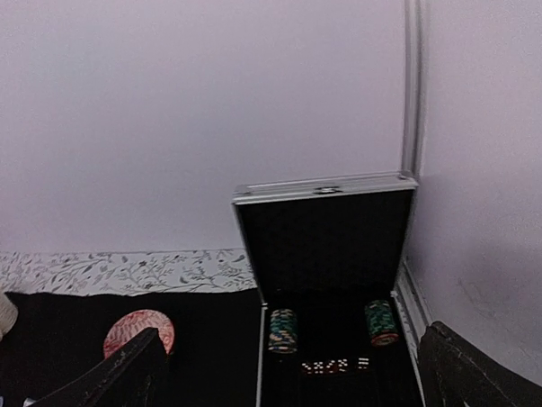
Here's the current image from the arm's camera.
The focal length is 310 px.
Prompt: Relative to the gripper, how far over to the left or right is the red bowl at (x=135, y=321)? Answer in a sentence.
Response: The lateral move that lines the hand up with the red bowl at (x=135, y=321) is 243 mm to the left.

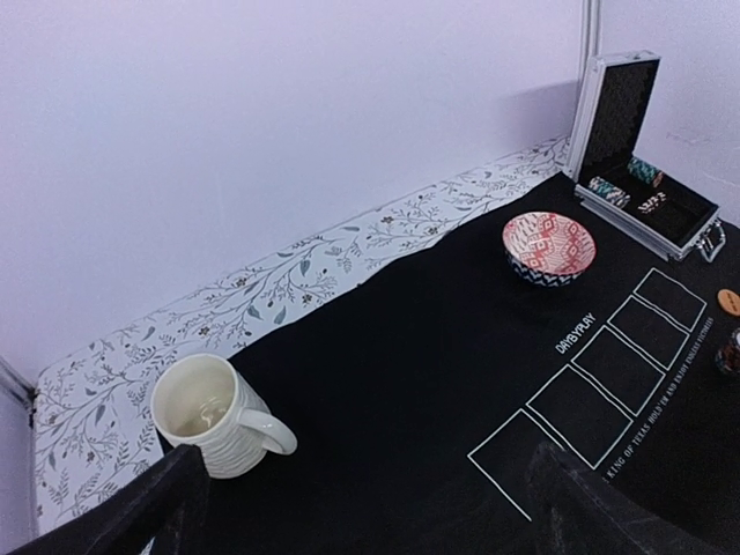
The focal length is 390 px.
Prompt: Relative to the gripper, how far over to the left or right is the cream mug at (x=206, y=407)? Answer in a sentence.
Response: The lateral move that lines the hand up with the cream mug at (x=206, y=407) is 164 mm to the left.

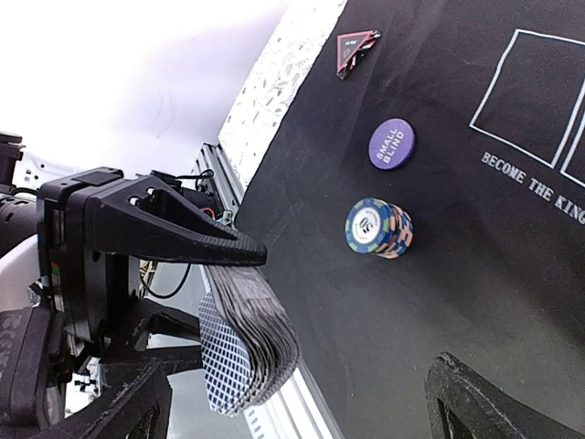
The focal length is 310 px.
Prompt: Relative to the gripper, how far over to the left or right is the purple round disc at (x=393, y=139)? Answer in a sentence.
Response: The lateral move that lines the hand up with the purple round disc at (x=393, y=139) is 84 mm to the right.

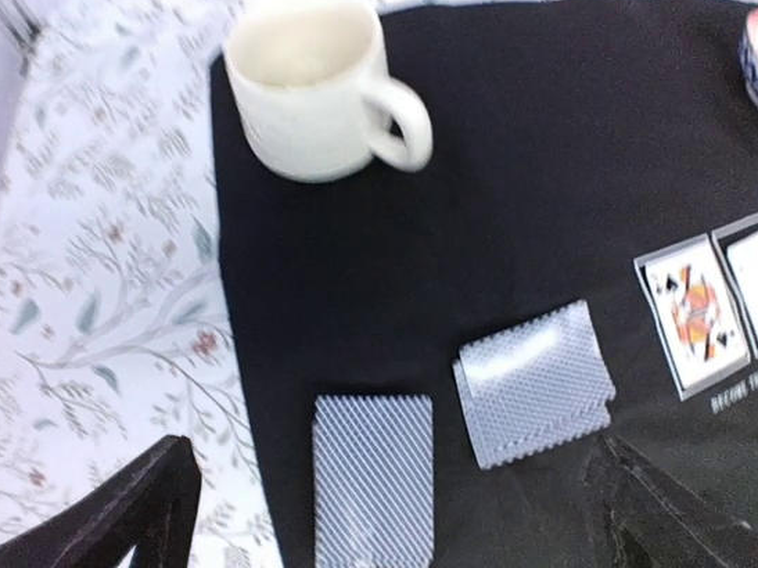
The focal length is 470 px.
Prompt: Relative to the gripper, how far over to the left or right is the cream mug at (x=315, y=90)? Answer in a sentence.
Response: The lateral move that lines the hand up with the cream mug at (x=315, y=90) is 39 mm to the left.

